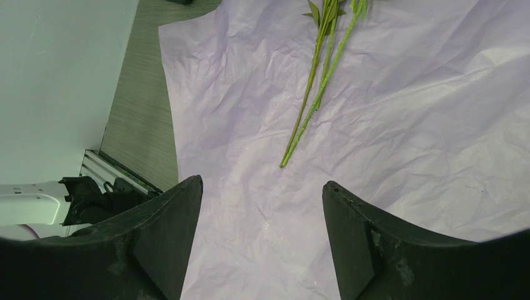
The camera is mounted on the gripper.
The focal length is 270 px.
How long is a straight line from the fingertips to the leaf seen at 317,17 (cm)?
Answer:
32.4 cm from the fingertips.
